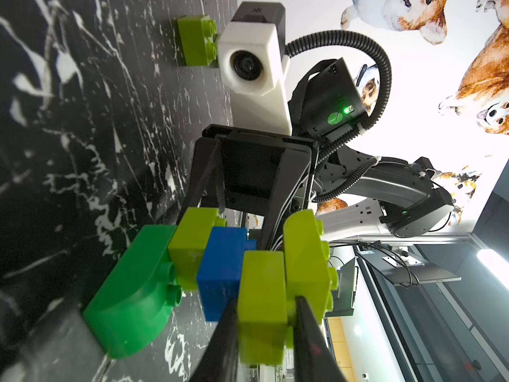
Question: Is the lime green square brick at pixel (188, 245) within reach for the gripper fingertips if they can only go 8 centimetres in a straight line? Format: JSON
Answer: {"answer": true}

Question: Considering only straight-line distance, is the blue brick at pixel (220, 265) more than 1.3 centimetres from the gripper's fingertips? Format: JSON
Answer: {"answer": true}

